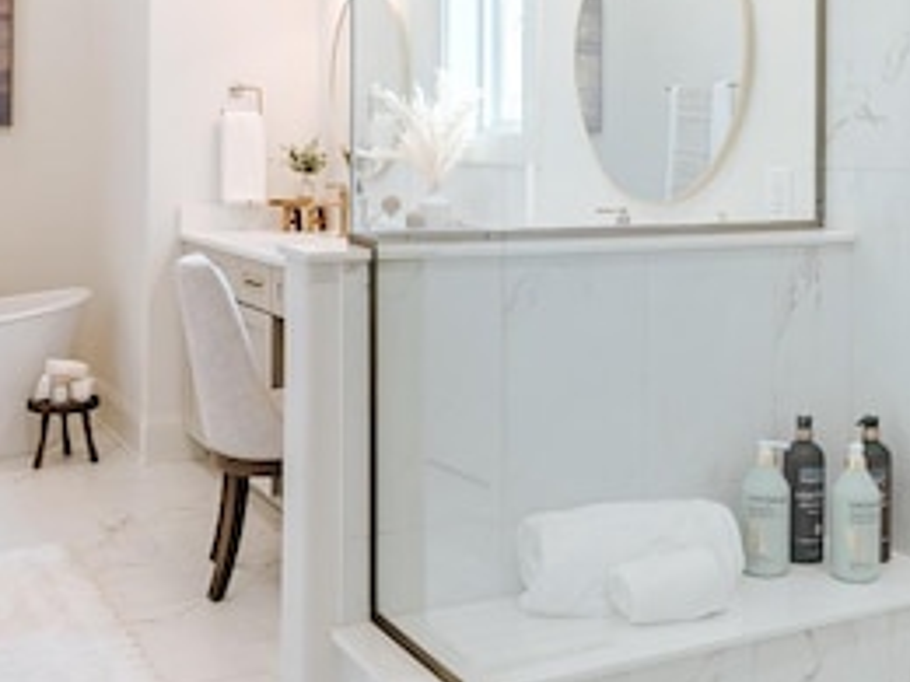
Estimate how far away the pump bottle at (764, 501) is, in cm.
198.0
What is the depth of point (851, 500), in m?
1.920
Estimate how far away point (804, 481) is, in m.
1.970
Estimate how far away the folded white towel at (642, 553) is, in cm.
201.0
